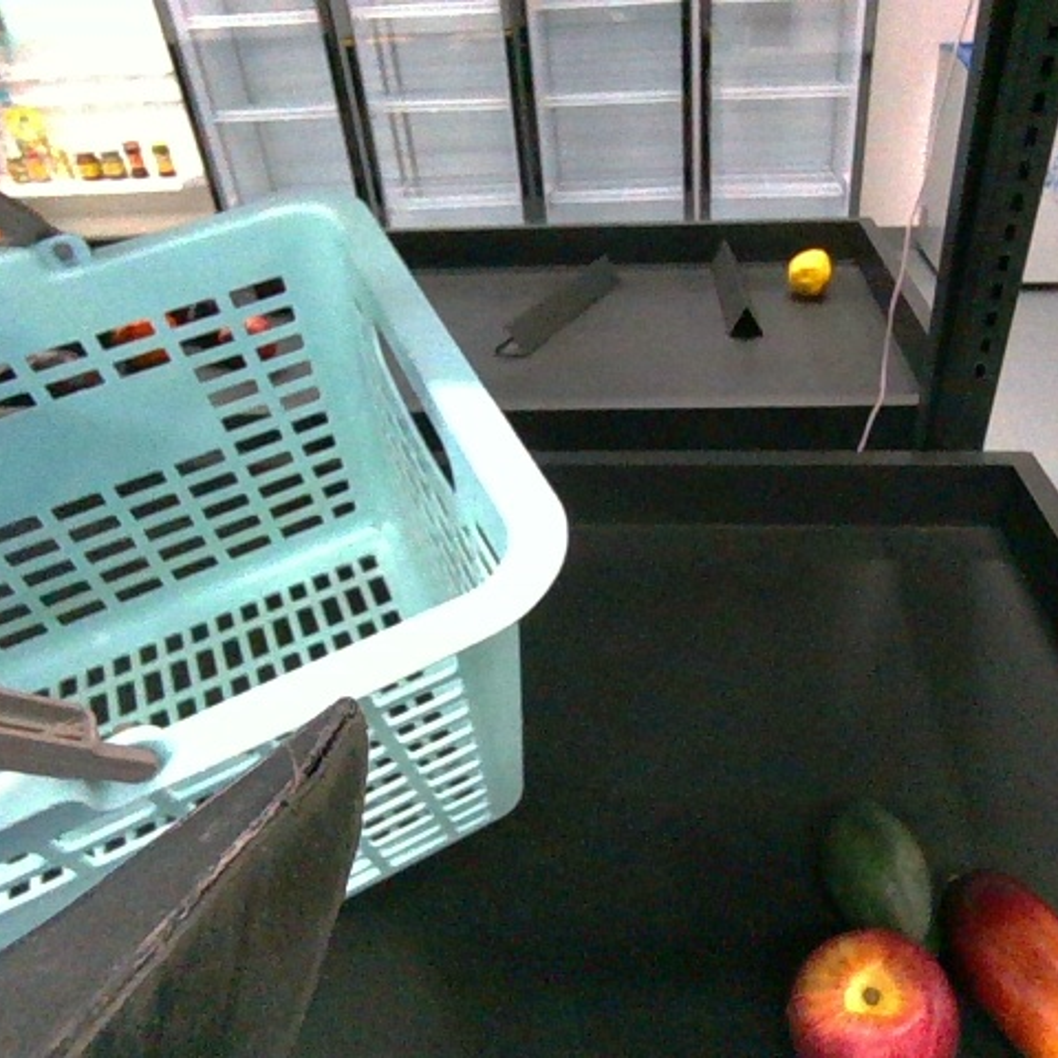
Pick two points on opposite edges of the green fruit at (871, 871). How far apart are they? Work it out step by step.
True size ≈ 6.1 cm
Endpoints: (821, 871), (929, 871)
Apparent size = 929 − 821 = 108 px
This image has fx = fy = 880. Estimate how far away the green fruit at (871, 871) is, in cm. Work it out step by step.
Depth = focal length × true size ÷ apparent size = 880 × 6.1 ÷ 108 = 49.7 cm
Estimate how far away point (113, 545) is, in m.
0.462
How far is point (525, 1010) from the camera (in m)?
0.472
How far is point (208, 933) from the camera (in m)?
0.069
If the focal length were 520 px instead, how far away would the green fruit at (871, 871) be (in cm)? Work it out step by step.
Depth = focal length × true size ÷ apparent size = 520 × 6.1 ÷ 108 = 29.4 cm
